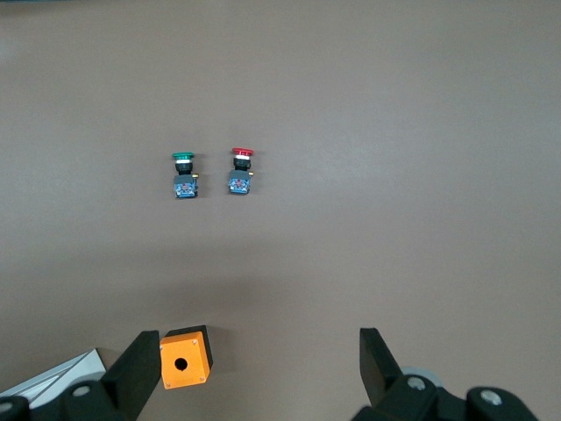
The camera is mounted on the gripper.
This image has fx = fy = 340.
The scene depth at the point at (218, 203) is 62 centimetres.
From the viewpoint of this photo, the point at (60, 162) is 62 centimetres away.
The point at (401, 310) appears at a camera distance of 63 centimetres.
In camera coordinates, the point at (39, 112) has a depth of 61 centimetres.
The camera is separated from the point at (440, 154) by 61 centimetres.
The point at (285, 48) has a depth from the camera of 60 centimetres.
